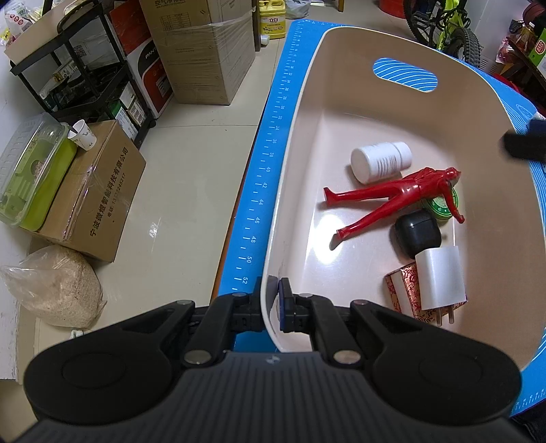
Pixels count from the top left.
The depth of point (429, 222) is 8.4 in.
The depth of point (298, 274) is 8.6 in.
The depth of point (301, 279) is 8.6 in.
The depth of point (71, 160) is 22.3 in.
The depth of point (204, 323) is 3.0 in.
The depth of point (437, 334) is 2.4 in.
